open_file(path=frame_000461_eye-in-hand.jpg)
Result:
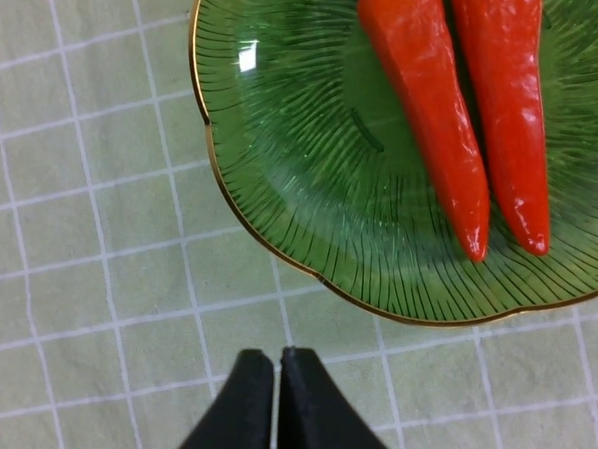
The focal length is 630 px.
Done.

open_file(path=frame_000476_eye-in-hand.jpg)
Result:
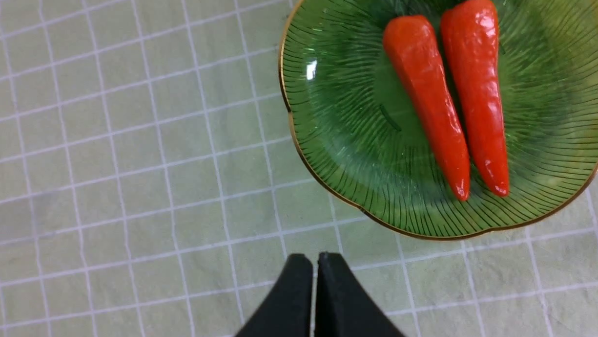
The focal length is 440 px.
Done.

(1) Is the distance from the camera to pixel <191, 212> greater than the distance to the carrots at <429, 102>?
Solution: yes
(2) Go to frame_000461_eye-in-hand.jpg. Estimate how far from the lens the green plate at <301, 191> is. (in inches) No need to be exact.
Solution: 13 in
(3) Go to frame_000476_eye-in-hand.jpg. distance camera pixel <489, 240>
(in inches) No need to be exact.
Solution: 13 in
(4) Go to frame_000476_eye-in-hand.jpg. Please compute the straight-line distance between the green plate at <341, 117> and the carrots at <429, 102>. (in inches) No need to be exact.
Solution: 3 in
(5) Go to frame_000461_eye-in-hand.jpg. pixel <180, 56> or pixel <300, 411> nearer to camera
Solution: pixel <300, 411>
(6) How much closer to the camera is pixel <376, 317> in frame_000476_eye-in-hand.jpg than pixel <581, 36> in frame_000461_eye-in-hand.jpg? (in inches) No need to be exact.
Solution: 9 in
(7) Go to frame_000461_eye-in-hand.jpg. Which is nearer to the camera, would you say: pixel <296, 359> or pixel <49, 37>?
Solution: pixel <296, 359>
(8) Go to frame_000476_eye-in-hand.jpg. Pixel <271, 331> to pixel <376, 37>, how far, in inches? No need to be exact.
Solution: 13 in
